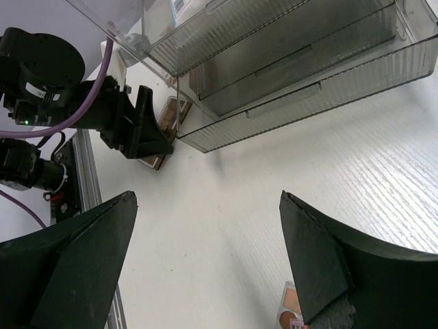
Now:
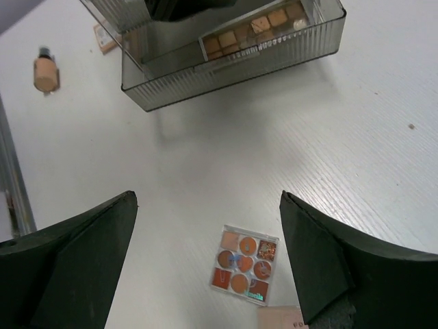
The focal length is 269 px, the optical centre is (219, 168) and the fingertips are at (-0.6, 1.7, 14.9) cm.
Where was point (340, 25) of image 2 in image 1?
[434, 44]
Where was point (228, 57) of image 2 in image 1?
[283, 98]
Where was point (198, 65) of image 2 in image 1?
[251, 109]
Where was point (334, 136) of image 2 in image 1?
[429, 178]
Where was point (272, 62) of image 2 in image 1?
[340, 94]
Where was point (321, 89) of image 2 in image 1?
[410, 115]
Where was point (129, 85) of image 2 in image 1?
[184, 132]
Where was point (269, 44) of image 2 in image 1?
[334, 79]
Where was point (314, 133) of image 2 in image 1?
[399, 175]
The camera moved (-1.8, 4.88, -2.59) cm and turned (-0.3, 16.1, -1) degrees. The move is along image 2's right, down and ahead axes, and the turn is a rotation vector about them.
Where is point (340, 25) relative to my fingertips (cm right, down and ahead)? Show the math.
Match in image 1: (434, 44)
Lens distortion: small
Without the rotation = (434, 44) rotated by (0.3, -16.1, 1) degrees = (333, 64)
Parallax in y = 64 - 25 = 39 px
Pixels from centre = 64 - 168 = -104 px
Depth = (focal length * move down - pixels from centre * move ahead) / parallax = (269 * 4.88 - (-104) * (-2.59)) / 39 = (1312.72 - 269.36) / 39 = 1043.36 / 39 = 26.8 cm
Right of the camera: about 12.2 cm
Down from the camera: about -14.5 cm
From the fingertips = (right, down, depth) - fingertips = (12.2, -14.5, 26.8) - (-0.6, 1.7, 14.9) = (12.8, -16.2, 11.9) cm
Between the fingers? no
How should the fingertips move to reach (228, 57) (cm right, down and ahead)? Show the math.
Match in image 1: (283, 98)
Lens distortion: small
Without the rotation = (283, 98) rotated by (0.3, -16.1, 1) degrees = (207, 99)
Parallax in y = 99 - 57 = 42 px
Pixels from centre = 99 - 168 = -69 px
Depth = (focal length * move down - pixels from centre * move ahead) / parallax = (269 * 4.88 - (-69) * (-2.59)) / 42 = (1312.72 - 178.71) / 42 = 1134.01 / 42 = 27.0 cm
Right of the camera = (x - centre x) * depth / focal length = (228 - 219) * 27.0 / 269 = 0.9 cm
Down from the camera = (y - centre y) * depth / focal length = (57 - 168) * 27.0 / 269 = -11.1 cm
From the fingertips = (right, down, depth) - fingertips = (0.9, -11.1, 27.0) - (-0.6, 1.7, 14.9) = (1.5, -12.8, 12.1) cm
Between the fingers? no
